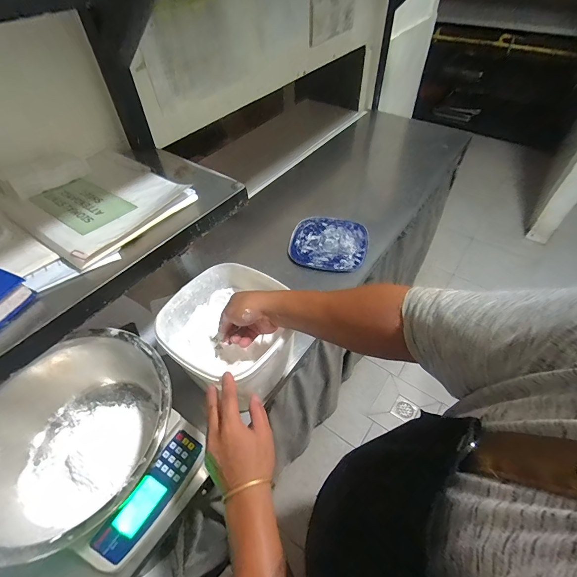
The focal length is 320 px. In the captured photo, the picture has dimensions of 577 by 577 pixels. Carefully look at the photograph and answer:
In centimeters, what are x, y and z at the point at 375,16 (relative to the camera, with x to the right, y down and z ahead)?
(33.3, -104.5, 121.8)

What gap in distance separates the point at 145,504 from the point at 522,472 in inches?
20.99

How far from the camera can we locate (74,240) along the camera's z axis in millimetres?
466

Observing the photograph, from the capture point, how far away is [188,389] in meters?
0.591

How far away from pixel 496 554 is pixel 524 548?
1.7cm

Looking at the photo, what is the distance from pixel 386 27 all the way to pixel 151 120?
107.1 cm

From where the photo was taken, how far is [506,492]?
0.627 feet

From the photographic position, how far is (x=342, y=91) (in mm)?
1510

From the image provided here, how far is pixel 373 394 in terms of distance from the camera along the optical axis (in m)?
1.440

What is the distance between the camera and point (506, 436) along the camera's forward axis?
21.3cm

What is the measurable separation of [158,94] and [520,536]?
90.7 cm

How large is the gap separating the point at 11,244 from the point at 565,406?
2.238 feet

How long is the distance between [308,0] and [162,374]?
111.5 cm

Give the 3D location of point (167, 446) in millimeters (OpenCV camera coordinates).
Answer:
(-203, 265, 533)

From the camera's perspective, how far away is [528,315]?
0.831 feet

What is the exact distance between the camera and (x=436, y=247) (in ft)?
5.457

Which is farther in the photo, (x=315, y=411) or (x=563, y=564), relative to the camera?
(x=315, y=411)

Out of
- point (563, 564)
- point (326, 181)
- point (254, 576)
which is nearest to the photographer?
point (563, 564)

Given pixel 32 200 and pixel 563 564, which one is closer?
pixel 563 564

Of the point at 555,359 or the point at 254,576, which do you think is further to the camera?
the point at 254,576

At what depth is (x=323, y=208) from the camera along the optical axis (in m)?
1.842

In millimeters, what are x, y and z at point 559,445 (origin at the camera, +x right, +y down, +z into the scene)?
(156, 90, 183)

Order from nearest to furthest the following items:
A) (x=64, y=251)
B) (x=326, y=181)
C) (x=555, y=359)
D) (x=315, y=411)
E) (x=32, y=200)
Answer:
(x=555, y=359), (x=64, y=251), (x=32, y=200), (x=315, y=411), (x=326, y=181)
